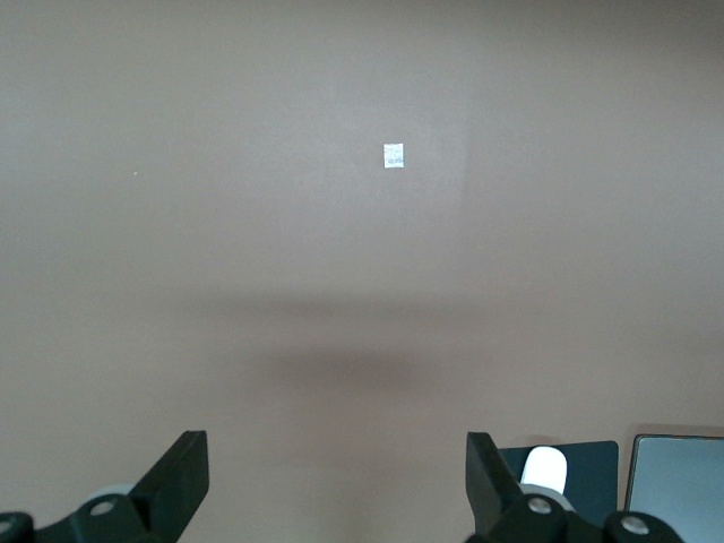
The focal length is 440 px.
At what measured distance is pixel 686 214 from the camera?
567 millimetres

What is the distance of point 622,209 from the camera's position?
1.856ft

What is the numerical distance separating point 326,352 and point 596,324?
1.200 ft

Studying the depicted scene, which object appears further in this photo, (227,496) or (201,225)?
(227,496)

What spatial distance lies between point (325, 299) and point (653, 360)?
45.6cm

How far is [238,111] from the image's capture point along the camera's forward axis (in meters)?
0.543

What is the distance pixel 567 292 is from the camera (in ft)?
1.905

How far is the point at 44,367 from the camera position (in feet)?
1.920

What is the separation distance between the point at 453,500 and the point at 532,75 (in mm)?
581

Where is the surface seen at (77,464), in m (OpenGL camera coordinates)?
(-0.402, -0.262, -0.606)

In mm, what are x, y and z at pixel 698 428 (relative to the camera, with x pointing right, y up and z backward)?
(468, -213, -611)

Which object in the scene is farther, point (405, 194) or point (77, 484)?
point (77, 484)

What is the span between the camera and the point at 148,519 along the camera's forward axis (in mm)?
113

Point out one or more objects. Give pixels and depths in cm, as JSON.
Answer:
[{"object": "white mouse", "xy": [543, 464], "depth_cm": 60.1}, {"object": "shut silver laptop", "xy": [679, 475], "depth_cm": 61.1}]

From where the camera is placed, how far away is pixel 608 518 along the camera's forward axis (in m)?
0.099

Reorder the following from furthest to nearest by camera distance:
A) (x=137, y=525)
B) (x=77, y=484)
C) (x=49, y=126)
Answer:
1. (x=77, y=484)
2. (x=49, y=126)
3. (x=137, y=525)

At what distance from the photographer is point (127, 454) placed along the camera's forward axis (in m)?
0.605

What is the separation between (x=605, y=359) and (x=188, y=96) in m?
0.644
